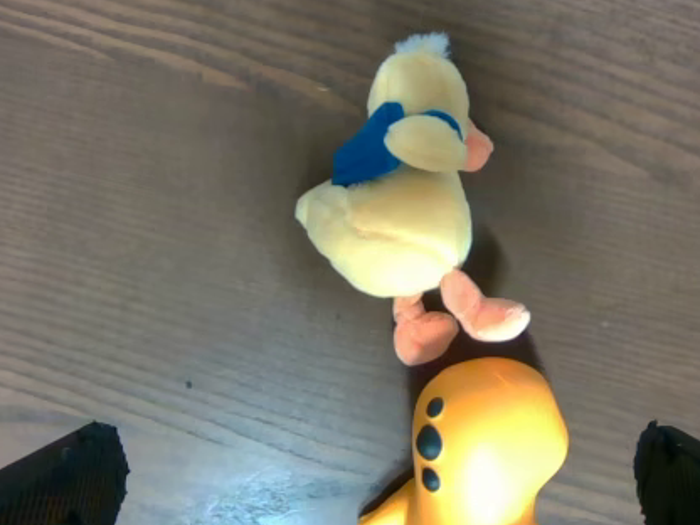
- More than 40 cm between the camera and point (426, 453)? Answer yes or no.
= No
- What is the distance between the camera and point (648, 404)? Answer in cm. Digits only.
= 27.5
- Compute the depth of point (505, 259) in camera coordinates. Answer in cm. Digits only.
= 28.3
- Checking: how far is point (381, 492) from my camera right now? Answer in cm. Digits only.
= 26.9
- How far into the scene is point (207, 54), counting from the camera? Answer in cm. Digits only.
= 29.5
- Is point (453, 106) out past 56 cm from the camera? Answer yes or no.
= No
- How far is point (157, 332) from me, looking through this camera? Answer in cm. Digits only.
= 27.7
